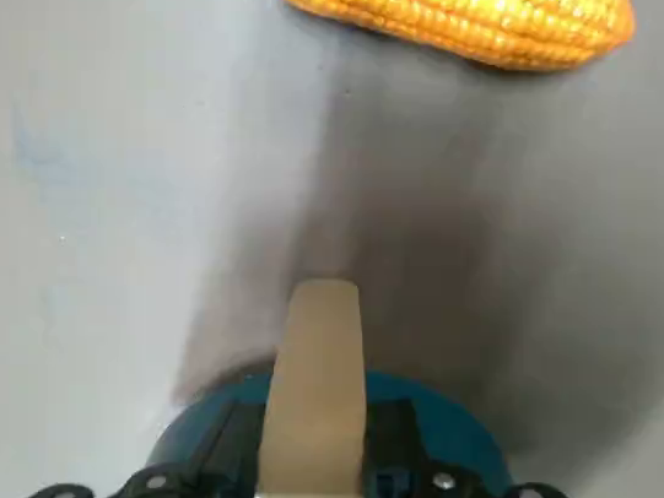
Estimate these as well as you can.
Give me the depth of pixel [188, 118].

Its depth is about 8.4 inches.

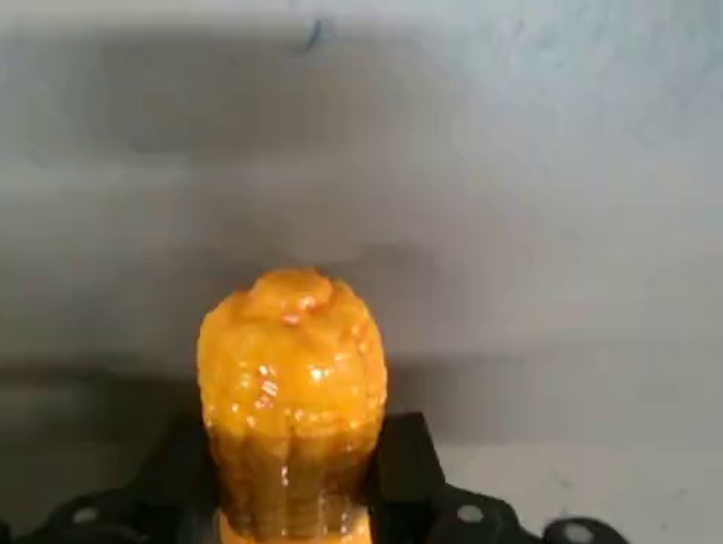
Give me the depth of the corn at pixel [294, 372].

Its depth is about 4.5 inches.

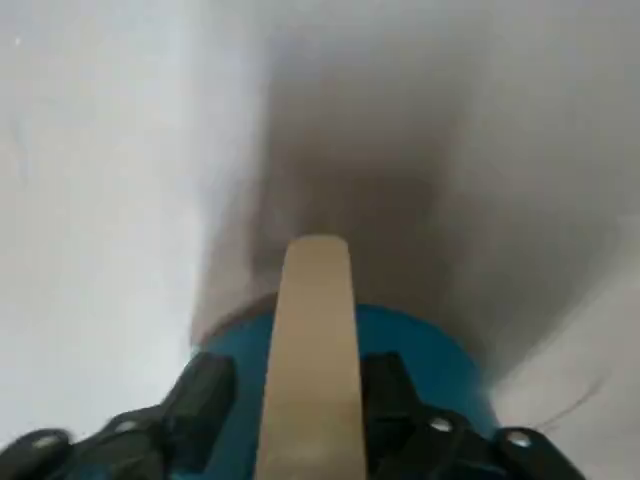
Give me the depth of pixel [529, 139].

Its depth is about 7.4 inches.

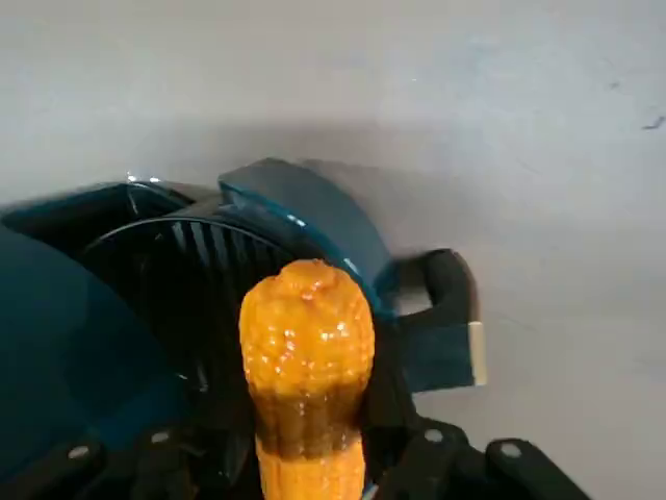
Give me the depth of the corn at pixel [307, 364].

Its depth is about 4.5 inches.

